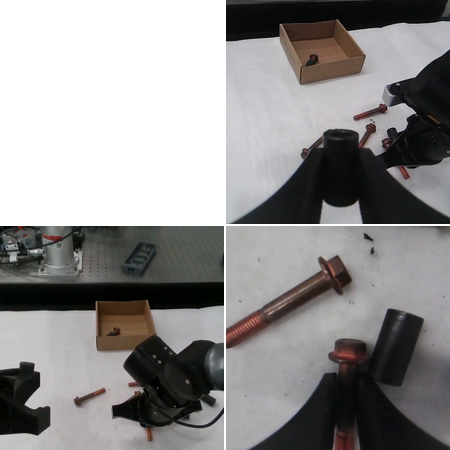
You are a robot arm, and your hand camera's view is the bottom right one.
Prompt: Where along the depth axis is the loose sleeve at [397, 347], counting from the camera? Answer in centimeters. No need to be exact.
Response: 10 centimeters, roughly.

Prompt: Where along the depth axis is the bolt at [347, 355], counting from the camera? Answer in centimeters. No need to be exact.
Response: 10 centimeters, roughly.

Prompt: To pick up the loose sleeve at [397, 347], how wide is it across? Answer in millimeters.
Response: Somewhere near 17 millimeters.

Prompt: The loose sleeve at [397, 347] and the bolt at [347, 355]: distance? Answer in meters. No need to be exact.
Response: 0.02 meters or so.

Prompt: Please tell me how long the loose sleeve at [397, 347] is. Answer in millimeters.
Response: My estimate is 33 millimeters.

